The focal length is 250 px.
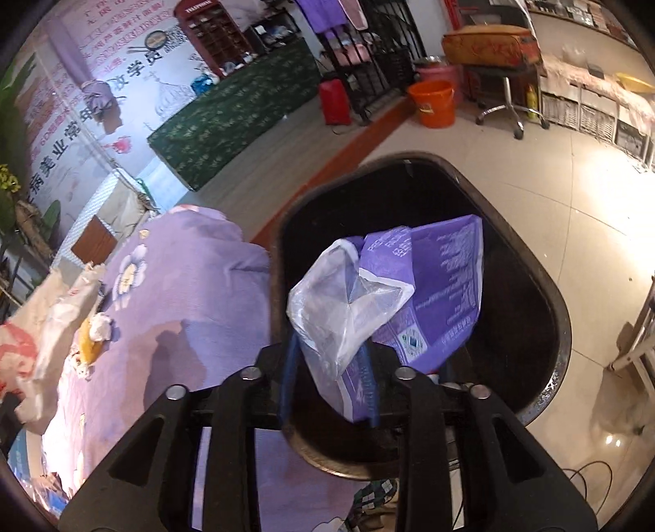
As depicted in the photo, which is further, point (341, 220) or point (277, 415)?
point (341, 220)

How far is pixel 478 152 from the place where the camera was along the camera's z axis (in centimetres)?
103.3

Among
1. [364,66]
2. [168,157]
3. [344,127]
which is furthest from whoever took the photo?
[168,157]

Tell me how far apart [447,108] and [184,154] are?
2099 millimetres

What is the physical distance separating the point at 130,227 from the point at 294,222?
1527 mm

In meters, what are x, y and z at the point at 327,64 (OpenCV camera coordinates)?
(-0.021, -2.151, 2.070)

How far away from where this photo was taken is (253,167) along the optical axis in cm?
169.8

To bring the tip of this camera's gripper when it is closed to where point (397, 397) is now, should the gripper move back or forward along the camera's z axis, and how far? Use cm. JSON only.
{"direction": "back", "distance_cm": 6.1}

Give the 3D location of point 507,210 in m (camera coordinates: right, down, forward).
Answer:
(0.698, -0.217, 0.793)

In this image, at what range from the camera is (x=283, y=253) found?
0.252 metres

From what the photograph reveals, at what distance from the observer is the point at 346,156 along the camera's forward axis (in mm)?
1301

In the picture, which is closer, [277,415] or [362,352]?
[277,415]

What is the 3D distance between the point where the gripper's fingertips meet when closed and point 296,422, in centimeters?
7.1

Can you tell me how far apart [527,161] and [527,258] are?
3.964 ft

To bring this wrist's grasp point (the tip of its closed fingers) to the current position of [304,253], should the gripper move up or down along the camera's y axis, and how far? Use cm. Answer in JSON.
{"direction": "up", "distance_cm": 5.0}

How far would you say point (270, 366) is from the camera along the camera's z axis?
3.25 inches

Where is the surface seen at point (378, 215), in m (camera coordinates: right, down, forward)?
(0.063, -0.064, 0.318)

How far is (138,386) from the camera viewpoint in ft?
0.544

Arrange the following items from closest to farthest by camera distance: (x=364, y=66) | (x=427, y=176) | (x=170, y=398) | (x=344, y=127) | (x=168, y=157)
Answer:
(x=170, y=398), (x=427, y=176), (x=364, y=66), (x=344, y=127), (x=168, y=157)

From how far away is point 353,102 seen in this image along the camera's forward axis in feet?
4.111

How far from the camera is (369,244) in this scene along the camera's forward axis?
129mm

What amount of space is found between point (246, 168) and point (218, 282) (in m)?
1.794

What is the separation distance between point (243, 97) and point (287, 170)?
1265 millimetres

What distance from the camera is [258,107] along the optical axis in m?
2.019

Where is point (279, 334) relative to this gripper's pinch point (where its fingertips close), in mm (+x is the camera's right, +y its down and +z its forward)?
(-40, 17, 57)

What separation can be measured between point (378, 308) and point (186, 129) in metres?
2.401

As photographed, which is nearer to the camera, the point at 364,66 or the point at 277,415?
the point at 277,415
